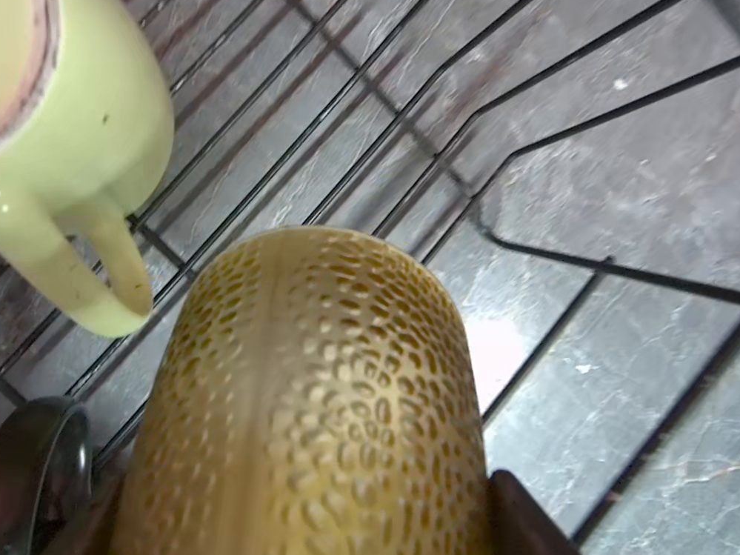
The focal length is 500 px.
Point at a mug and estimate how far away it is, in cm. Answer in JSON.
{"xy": [301, 538], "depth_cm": 6.4}
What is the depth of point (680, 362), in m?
0.267
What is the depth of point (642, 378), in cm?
26.4
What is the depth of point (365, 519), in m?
0.067
